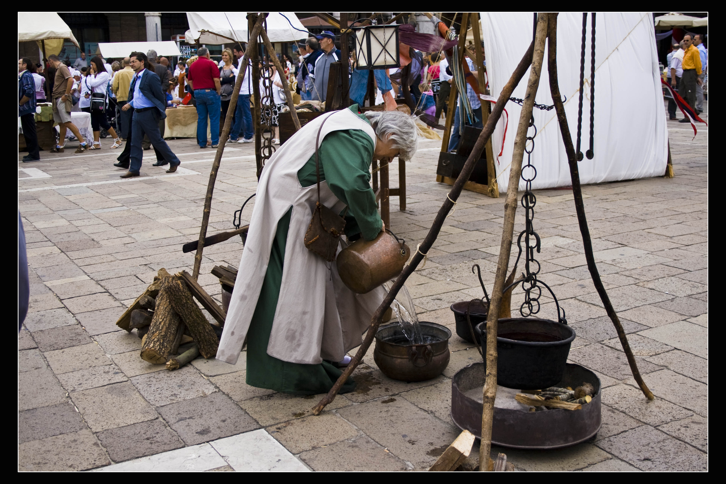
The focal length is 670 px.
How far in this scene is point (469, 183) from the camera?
814 centimetres

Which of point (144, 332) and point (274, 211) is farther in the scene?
point (144, 332)

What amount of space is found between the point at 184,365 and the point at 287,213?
1.12 metres

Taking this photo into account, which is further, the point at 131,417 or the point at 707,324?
the point at 707,324

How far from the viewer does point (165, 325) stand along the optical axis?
12.1 ft

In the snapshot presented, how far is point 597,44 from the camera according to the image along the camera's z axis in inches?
309

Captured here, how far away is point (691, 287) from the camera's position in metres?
4.61

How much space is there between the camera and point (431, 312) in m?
4.32

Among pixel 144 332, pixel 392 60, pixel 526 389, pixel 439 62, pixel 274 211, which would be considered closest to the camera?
pixel 526 389

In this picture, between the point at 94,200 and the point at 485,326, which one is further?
the point at 94,200

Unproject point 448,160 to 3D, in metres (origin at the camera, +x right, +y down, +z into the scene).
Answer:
(1.02, -0.97, 7.96)

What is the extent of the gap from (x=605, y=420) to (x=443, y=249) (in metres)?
2.99

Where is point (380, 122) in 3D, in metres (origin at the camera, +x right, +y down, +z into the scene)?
(0.08, -0.55, 3.11)

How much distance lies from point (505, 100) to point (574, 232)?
3939 millimetres

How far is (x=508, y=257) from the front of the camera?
238 centimetres

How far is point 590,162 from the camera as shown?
8.23 metres

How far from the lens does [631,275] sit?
16.2ft

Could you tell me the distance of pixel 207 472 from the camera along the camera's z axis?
8.43 feet

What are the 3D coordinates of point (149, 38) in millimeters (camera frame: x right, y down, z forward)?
(-7762, -7390, 24312)

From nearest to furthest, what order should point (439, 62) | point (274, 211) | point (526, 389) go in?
point (526, 389), point (274, 211), point (439, 62)

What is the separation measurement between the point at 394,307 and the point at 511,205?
1.34 meters

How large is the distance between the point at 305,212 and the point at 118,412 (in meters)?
1.26

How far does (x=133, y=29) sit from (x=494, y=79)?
22843 millimetres
